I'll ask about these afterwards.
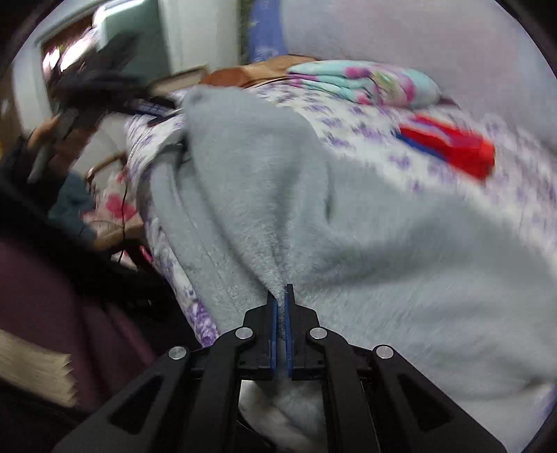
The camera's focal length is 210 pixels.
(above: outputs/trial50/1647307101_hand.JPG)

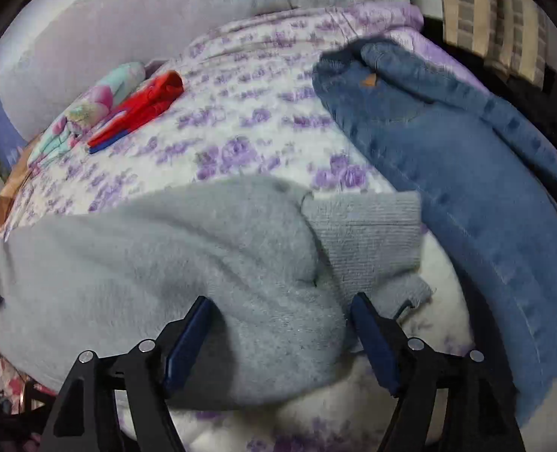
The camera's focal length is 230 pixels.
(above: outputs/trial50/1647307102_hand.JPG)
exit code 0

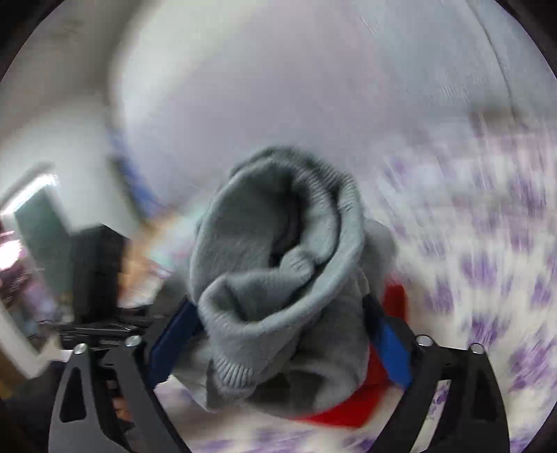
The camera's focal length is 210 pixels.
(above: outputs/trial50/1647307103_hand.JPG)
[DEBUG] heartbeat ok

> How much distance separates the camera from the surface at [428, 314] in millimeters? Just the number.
179
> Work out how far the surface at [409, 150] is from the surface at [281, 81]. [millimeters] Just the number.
326
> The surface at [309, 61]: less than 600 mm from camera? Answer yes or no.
Yes
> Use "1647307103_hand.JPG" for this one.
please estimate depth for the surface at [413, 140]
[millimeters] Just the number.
320
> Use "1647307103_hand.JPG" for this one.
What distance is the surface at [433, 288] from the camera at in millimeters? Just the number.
197
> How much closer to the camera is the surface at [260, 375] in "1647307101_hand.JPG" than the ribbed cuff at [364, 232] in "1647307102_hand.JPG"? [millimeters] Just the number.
50
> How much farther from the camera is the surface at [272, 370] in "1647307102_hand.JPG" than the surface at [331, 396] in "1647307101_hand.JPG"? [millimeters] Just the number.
42
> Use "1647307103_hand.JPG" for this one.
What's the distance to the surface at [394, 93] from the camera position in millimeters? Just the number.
307
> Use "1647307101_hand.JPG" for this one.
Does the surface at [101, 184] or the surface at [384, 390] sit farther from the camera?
surface at [101, 184]
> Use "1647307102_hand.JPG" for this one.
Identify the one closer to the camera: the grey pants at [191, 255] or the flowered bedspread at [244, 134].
grey pants
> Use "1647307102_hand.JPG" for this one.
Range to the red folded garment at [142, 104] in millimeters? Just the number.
352
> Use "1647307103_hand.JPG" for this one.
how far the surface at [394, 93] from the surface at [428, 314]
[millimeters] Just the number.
394
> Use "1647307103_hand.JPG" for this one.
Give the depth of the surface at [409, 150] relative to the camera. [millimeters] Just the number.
328
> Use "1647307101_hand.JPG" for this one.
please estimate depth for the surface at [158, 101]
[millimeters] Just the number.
182
